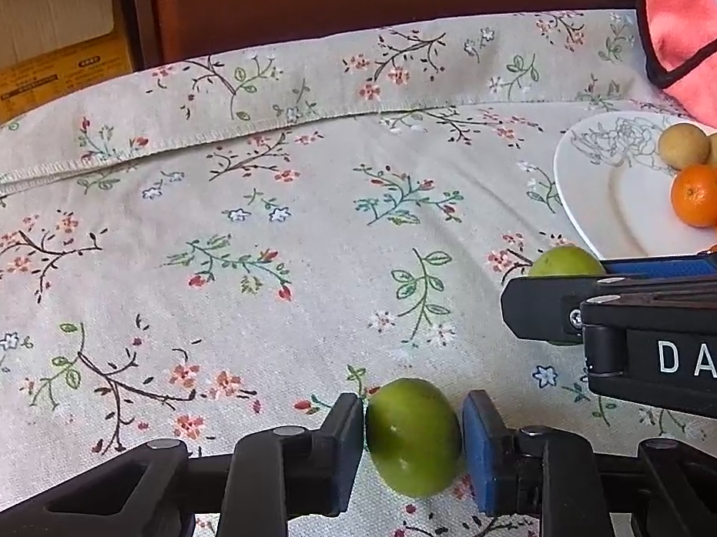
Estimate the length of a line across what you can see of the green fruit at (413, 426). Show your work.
Physical span: about 3.2 cm
Edge pixels: (413, 378), (413, 497)
Span in the image = 497 - 378 = 119 px
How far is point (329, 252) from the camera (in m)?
0.226
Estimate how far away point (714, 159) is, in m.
0.293
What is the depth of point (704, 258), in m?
0.159
